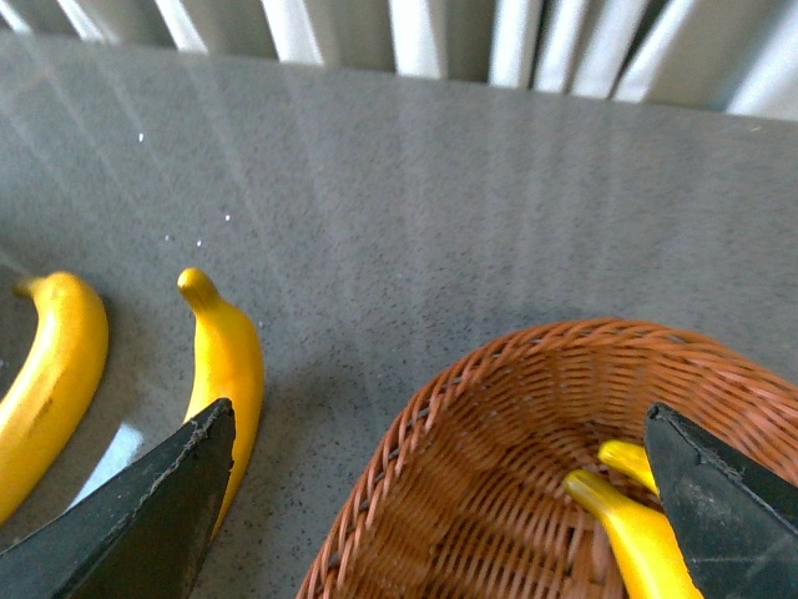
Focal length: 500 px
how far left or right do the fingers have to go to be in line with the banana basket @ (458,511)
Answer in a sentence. The side offset from the fingertips to the banana basket @ (458,511) works out to 0.023 metres right.
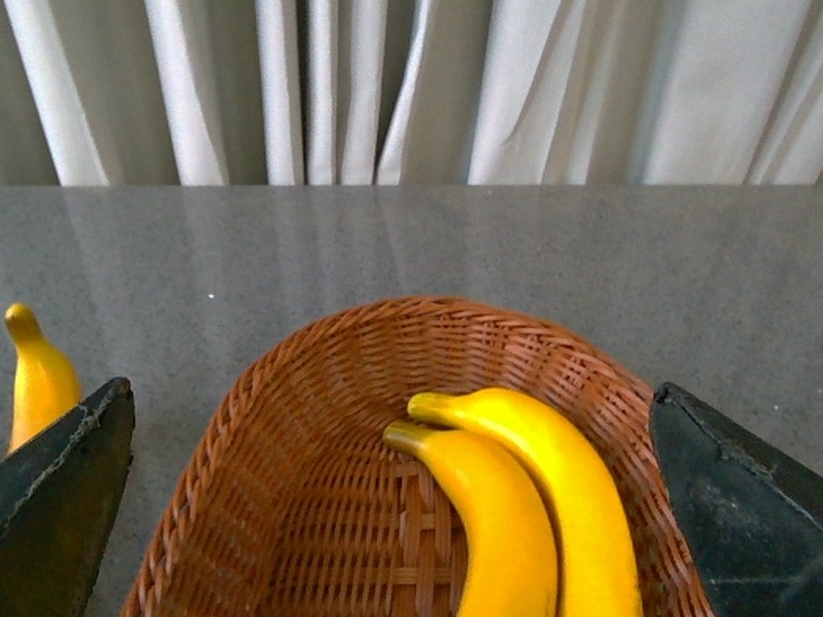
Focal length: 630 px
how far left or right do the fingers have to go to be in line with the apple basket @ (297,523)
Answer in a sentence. The side offset from the fingertips to the apple basket @ (297,523) works out to 0.031 metres left.
